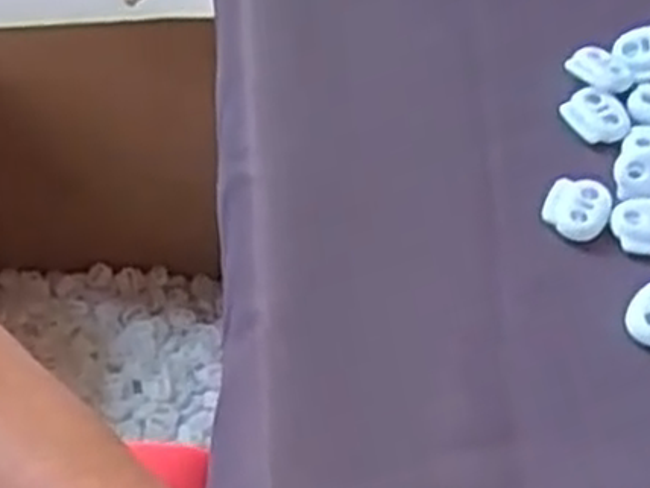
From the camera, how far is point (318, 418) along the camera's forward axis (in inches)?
11.72

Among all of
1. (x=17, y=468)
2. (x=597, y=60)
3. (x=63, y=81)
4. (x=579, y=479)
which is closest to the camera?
(x=17, y=468)

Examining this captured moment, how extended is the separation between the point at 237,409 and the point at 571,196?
4.92 inches

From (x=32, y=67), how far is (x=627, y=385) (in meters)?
0.556

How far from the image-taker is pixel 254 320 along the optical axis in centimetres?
31.5

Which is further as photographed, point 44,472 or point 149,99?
point 149,99

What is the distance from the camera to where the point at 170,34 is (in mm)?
741

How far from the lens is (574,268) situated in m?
0.331

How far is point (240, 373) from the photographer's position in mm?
309

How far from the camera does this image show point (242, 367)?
0.309m

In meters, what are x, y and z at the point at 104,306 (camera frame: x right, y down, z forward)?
(-0.180, 0.051, 0.864)

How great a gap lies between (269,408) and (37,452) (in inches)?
3.15

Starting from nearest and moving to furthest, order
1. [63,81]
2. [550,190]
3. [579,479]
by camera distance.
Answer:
1. [579,479]
2. [550,190]
3. [63,81]

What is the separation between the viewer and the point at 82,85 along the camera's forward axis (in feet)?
2.557

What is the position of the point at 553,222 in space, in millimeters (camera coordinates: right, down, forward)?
(71, -7, 338)

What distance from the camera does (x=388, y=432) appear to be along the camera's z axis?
0.293m

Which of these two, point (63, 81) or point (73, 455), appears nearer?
point (73, 455)

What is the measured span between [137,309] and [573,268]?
58.8 centimetres

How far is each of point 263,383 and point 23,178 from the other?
23.82 inches

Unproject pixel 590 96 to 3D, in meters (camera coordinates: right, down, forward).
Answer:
(0.089, -0.050, 0.368)

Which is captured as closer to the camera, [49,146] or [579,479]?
[579,479]

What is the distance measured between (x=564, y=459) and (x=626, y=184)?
98 mm

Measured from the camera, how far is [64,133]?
2.711 ft
